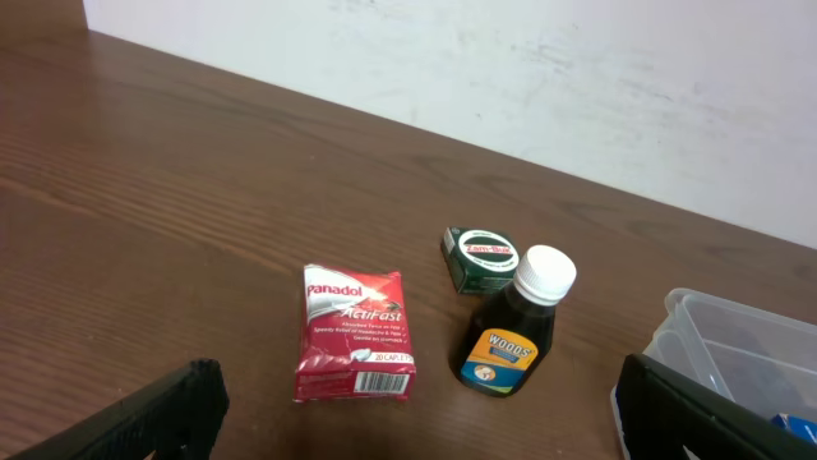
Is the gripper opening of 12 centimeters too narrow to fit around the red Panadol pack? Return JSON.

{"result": false}

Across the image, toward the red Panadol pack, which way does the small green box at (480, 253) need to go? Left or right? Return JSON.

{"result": "left"}

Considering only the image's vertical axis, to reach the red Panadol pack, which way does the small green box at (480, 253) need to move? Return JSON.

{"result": "down"}

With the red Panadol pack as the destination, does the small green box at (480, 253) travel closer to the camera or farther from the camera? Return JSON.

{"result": "closer"}

